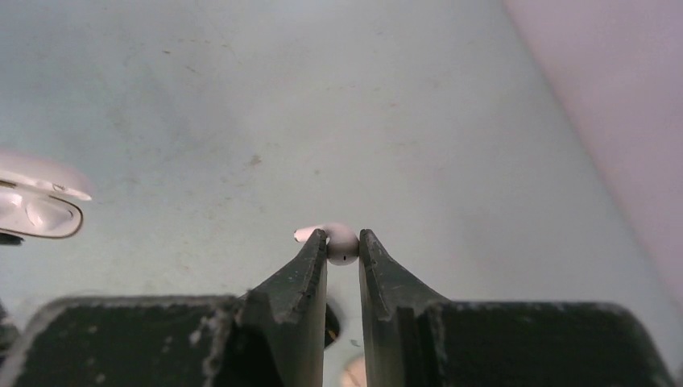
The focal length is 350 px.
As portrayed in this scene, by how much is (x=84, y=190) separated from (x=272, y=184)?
215 millimetres

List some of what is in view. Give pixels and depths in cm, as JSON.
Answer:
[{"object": "white earbud", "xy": [341, 244], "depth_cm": 14.1}]

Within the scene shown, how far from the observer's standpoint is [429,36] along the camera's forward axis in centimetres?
47.5

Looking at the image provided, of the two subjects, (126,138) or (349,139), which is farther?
(349,139)

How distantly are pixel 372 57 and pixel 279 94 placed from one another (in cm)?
13.3

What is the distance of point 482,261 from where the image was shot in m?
0.459

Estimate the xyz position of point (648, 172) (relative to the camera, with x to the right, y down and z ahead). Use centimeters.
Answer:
(42.4, -3.0, 47.7)

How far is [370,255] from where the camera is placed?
109 mm

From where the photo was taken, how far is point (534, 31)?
504 millimetres

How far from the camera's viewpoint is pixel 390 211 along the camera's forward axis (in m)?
0.430

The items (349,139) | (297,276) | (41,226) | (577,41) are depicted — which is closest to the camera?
(297,276)

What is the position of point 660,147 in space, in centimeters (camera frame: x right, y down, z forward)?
(41.3, -6.1, 44.9)

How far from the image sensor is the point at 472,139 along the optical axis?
18.75 inches

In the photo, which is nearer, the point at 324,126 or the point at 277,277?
the point at 277,277

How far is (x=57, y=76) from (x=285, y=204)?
10.37 inches

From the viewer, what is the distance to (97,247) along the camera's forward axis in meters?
0.340

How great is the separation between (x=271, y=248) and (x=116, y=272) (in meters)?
0.154

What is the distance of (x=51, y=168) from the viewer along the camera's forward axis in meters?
0.181
